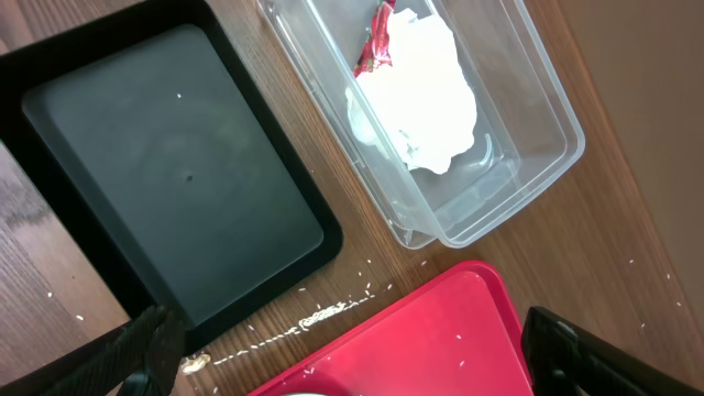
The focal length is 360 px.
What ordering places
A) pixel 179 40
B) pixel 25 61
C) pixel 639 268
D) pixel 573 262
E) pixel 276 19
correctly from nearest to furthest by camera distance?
pixel 25 61
pixel 179 40
pixel 276 19
pixel 573 262
pixel 639 268

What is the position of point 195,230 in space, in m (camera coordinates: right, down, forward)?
(-0.147, 0.030, 0.333)

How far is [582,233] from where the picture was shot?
0.476 metres

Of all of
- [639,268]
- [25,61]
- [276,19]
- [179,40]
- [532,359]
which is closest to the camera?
[532,359]

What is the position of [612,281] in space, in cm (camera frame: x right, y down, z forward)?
(36.1, 11.4, 49.1)

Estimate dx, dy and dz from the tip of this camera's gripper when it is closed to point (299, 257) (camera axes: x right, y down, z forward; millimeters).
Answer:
(-52, 26, 266)

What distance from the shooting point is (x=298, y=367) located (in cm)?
35.7

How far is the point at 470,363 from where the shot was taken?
418mm

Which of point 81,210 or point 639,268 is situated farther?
point 639,268

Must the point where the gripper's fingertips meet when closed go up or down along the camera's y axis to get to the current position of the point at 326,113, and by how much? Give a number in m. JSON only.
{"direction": "up", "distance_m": 0.122}

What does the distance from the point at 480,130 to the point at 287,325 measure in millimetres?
307

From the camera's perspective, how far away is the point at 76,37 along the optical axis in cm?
28.0

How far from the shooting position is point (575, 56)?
0.476m

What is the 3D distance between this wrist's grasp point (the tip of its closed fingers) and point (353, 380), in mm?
322

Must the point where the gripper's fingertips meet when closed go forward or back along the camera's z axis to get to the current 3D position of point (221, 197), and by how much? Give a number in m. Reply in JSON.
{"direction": "forward", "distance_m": 0.245}

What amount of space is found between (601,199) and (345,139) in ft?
1.220

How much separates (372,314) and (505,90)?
0.942 ft

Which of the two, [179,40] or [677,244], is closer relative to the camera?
[179,40]

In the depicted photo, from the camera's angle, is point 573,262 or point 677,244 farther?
point 677,244

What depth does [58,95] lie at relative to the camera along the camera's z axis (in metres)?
0.302

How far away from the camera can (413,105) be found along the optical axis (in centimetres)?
36.5

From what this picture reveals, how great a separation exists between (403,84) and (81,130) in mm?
298

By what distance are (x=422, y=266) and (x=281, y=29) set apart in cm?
29.3

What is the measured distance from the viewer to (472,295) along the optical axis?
16.51 inches

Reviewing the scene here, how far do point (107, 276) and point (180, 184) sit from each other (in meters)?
0.097

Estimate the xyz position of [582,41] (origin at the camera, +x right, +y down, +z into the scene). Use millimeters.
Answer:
(312, -214, 479)

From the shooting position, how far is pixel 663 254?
521 mm
